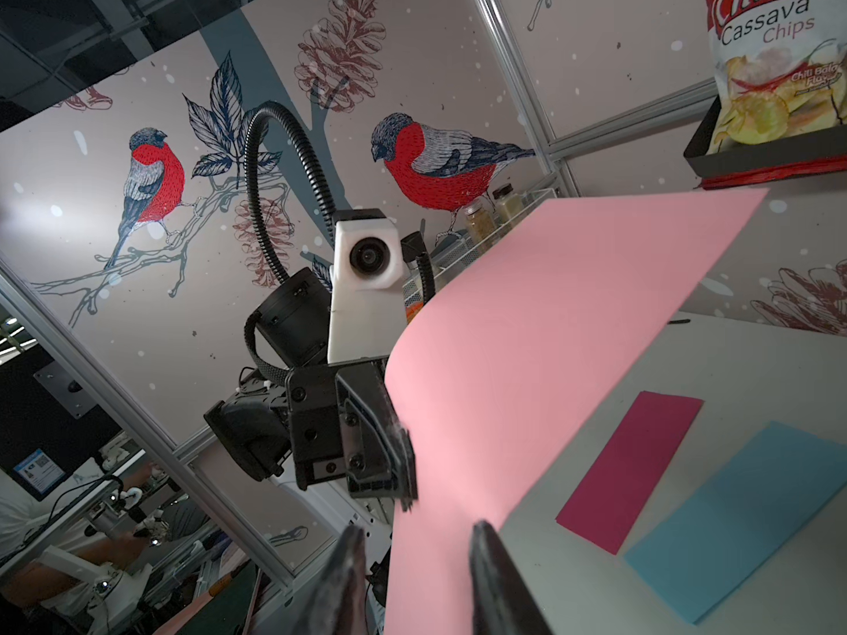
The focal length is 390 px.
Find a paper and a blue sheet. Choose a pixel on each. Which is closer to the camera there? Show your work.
Paper: at (605, 504), depth ≈ 61.5 cm
Blue sheet: at (701, 552), depth ≈ 49.5 cm
Depths: 49.5 < 61.5
Closer to the camera: blue sheet
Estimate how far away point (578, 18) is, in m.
0.717
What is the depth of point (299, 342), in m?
0.287
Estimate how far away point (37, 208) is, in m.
0.646
